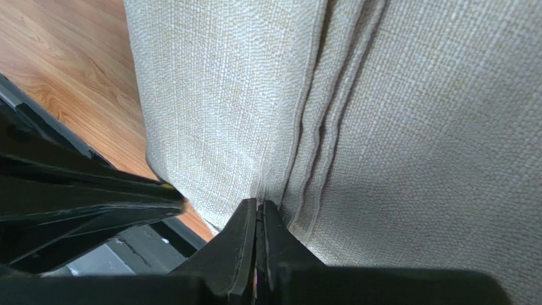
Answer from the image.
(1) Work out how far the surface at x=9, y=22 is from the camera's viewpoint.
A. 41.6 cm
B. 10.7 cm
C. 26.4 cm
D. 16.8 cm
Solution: C. 26.4 cm
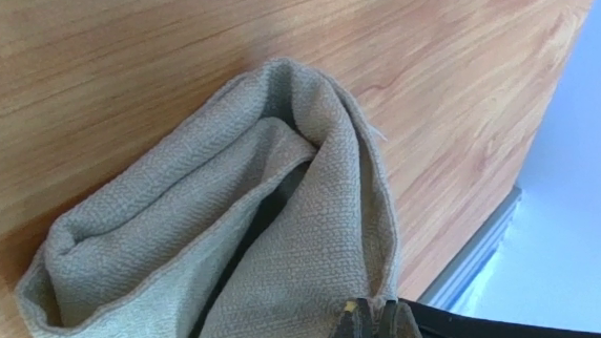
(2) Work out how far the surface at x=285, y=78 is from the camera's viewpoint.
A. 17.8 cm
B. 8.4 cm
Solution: A. 17.8 cm
